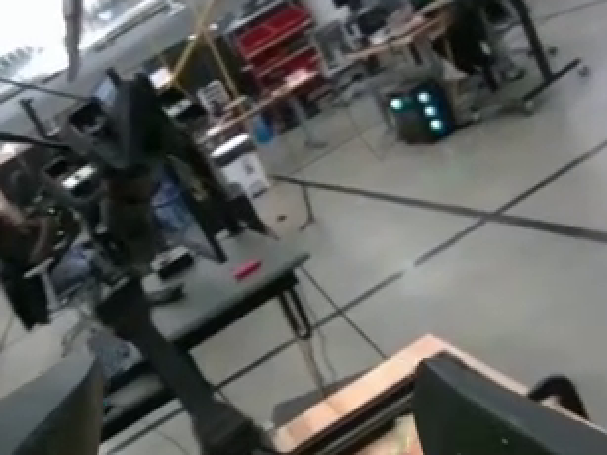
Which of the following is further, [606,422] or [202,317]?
[606,422]

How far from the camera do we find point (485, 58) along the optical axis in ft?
17.12

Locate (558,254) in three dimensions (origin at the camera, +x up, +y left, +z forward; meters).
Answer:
(-0.127, -1.122, 3.085)

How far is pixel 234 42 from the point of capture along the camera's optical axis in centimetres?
565.8

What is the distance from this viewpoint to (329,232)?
466.0 cm

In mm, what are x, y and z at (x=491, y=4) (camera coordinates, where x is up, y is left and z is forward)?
(1606, -1329, 5055)

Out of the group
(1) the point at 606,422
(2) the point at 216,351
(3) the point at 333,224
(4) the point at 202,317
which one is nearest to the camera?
(4) the point at 202,317

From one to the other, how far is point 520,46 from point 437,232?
93.97 inches

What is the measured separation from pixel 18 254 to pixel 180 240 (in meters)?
2.52

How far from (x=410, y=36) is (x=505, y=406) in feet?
17.99

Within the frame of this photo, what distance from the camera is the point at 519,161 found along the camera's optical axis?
4.29 meters

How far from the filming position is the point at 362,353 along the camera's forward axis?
3008mm

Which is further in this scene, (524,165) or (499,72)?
(499,72)

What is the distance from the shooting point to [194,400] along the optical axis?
3.038 ft

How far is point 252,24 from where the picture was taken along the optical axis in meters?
5.66

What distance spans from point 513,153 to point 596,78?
1.03 meters

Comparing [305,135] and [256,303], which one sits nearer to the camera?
[256,303]

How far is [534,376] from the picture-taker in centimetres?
237.2

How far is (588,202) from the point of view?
3.42 meters

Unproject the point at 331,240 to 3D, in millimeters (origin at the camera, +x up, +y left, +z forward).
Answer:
(-93, -171, 4512)

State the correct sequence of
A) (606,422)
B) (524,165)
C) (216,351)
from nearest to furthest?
1. (606,422)
2. (216,351)
3. (524,165)

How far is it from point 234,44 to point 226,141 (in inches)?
34.25

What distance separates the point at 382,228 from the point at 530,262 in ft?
4.27
